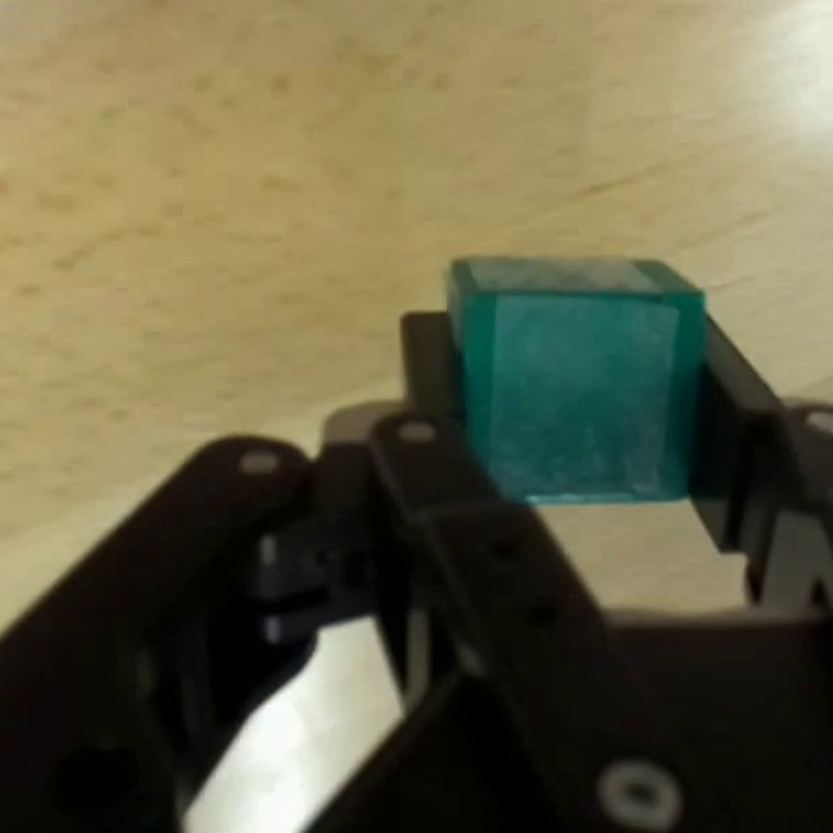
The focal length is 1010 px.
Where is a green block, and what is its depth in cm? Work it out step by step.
Location: (580, 399)
Opposite edges: (578, 259), (578, 502)
Span in pixels = 502 − 259 = 243 px
True span ≈ 3.6 cm
Depth = focal length × true span ÷ span in pixels = 1010 × 3.6 ÷ 243 = 15.0 cm
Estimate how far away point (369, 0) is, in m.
0.18
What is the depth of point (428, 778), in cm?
7.7
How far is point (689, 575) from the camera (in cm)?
23.9
